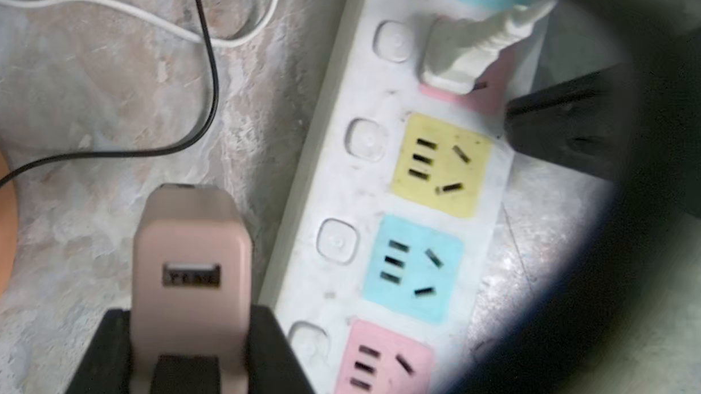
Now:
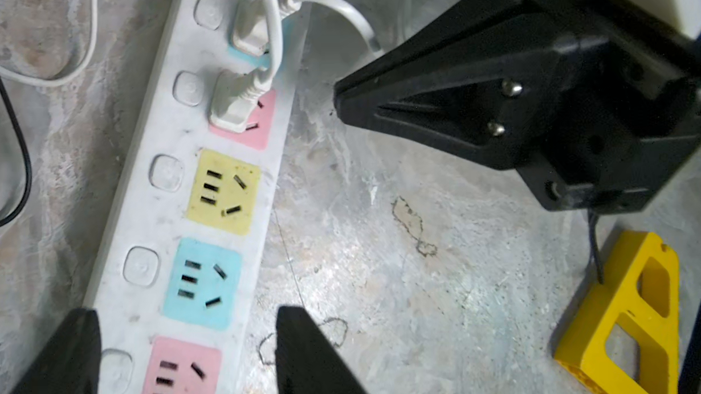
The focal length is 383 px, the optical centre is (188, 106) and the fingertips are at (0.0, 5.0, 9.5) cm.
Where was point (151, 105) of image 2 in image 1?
[347, 62]
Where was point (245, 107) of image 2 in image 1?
[479, 61]
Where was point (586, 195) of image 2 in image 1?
out of view
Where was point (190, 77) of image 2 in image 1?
[395, 27]
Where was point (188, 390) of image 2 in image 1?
[392, 383]
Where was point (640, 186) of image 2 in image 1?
out of view
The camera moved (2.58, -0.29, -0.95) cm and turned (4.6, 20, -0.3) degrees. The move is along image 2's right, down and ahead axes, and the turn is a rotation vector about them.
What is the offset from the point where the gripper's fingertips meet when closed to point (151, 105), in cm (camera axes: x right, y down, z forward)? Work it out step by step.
Match in image 1: (347, 62)
Lens distortion: small
With the camera's turn undone = (347, 62) rotated by (-4.6, -20, 0.3) degrees = (205, 96)
Disparity in x = 205 − 151 = 54 px
Pixels from centre = 205 − 188 = 17 px
Depth = (focal length × move right − pixels from centre × move ahead) / disparity = (383 × 2.58 − 17 × (-0.95)) / 54 = (988.14 − (-16.15)) / 54 = 1004.29 / 54 = 18.6 cm
Right of the camera = (x − centre x) × depth / focal length = (151 − 188) × 18.6 / 383 = -1.8 cm
Down from the camera = (y − centre y) × depth / focal length = (105 − 106) × 18.6 / 383 = 0.0 cm
From the fingertips = (right, down, depth) − fingertips = (-1.8, 0.0, 18.6) − (0.0, 5.0, 9.5) = (-1.8, -5.0, 9.1) cm
Between the fingers? no
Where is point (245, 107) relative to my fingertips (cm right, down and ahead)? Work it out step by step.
Match in image 1: (479, 61)
Lens distortion: small
With the camera's turn undone = (479, 61) rotated by (-4.6, -20, 0.3) degrees = (306, 98)
Disparity in x = 306 − 245 = 61 px
Pixels from centre = 306 − 188 = 118 px
Depth = (focal length × move right − pixels from centre × move ahead) / disparity = (383 × 2.58 − 118 × (-0.95)) / 61 = (988.14 − (-112.1)) / 61 = 1100.24 / 61 = 18.0 cm
Right of the camera = (x − centre x) × depth / focal length = (245 − 188) × 18.0 / 383 = 2.7 cm
Down from the camera = (y − centre y) × depth / focal length = (107 − 106) × 18.0 / 383 = 0.0 cm
From the fingertips = (right, down, depth) − fingertips = (2.7, 0.0, 18.0) − (0.0, 5.0, 9.5) = (2.7, -5.0, 8.5) cm
Between the fingers? no
